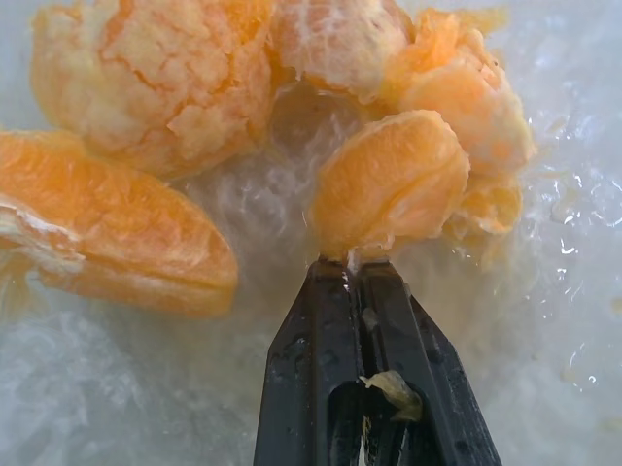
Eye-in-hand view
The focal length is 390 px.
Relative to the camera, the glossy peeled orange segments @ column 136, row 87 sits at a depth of 0.070 m.
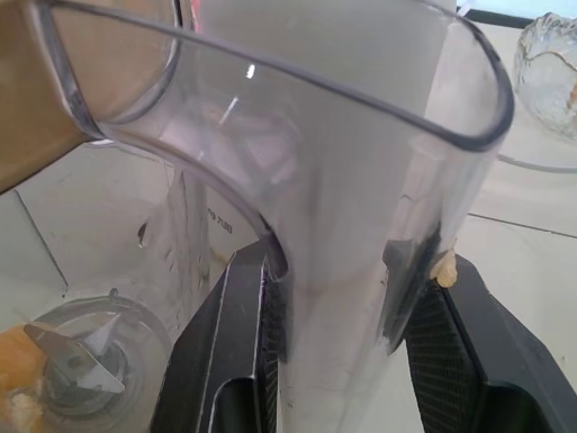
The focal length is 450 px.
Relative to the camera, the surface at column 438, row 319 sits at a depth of 0.069 m.
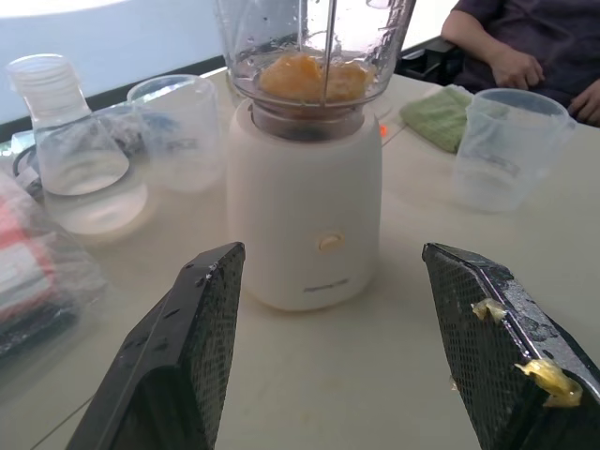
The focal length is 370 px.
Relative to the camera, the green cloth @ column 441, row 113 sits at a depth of 0.550 m.
